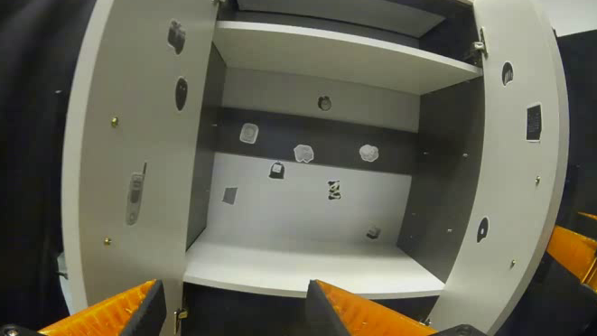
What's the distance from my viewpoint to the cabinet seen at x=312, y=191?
about 665mm

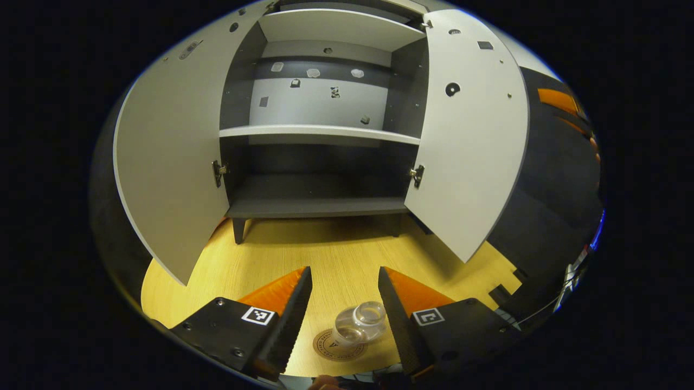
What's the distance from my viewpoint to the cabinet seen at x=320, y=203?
about 385mm

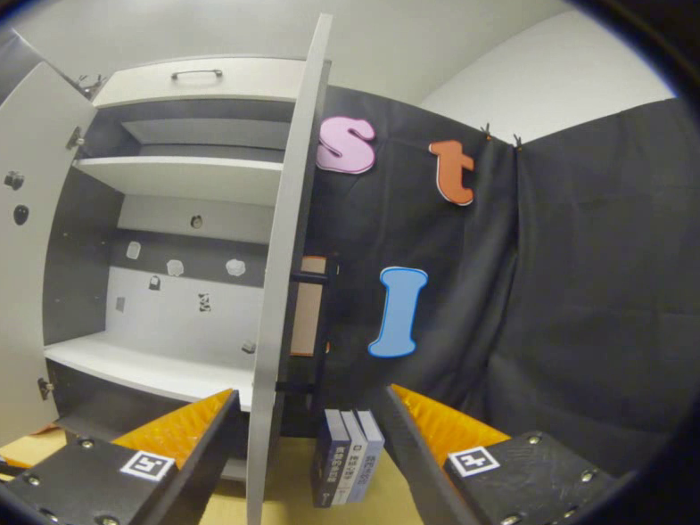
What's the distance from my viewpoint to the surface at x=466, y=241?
about 845mm

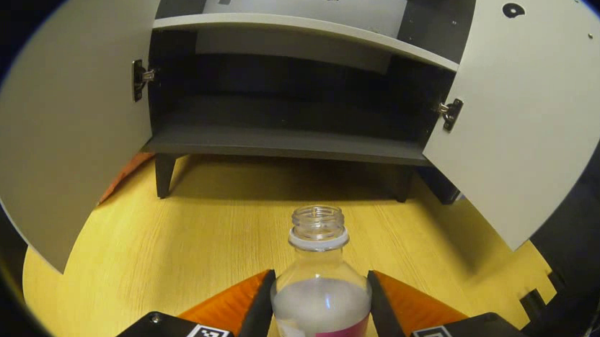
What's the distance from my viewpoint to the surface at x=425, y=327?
about 65mm

